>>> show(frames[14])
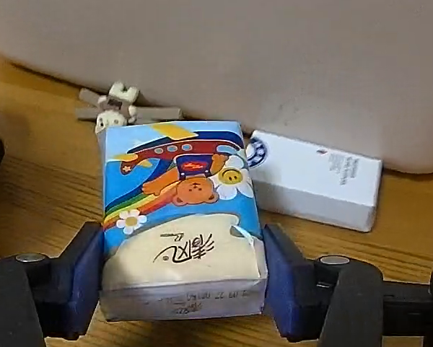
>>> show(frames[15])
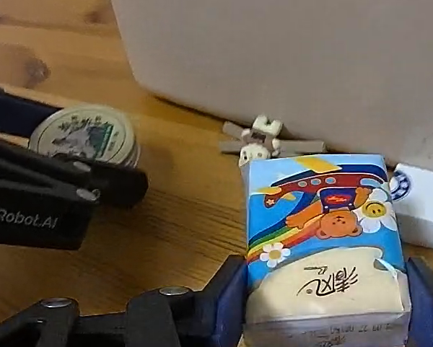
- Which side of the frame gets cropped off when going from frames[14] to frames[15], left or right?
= right
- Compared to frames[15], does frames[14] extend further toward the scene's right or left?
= right
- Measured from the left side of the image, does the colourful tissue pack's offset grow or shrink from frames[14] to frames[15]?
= grow
